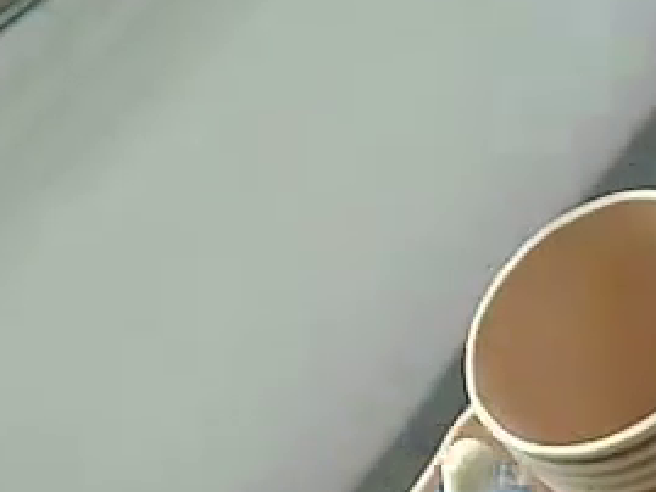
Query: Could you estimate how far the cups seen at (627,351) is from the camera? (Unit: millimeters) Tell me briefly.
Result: It's roughly 299 millimetres from the lens.
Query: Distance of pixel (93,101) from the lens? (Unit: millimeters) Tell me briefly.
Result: Around 455 millimetres.
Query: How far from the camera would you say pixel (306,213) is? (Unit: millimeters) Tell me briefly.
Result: I'd say 516 millimetres.
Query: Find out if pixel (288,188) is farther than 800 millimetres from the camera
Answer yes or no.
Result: No
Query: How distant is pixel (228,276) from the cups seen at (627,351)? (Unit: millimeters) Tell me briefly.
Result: Somewhere around 241 millimetres.
